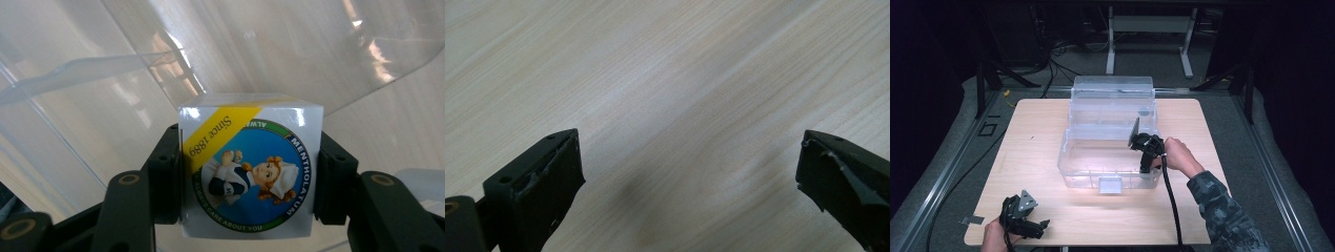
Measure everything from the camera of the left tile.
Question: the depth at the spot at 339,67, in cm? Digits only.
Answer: 14.7

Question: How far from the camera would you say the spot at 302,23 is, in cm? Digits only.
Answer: 13.9

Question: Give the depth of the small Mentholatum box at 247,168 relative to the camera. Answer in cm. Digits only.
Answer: 7.9

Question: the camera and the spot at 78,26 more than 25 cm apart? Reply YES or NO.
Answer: NO.

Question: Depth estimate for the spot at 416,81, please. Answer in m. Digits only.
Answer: 0.147

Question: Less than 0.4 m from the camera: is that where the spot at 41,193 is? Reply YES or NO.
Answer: YES.

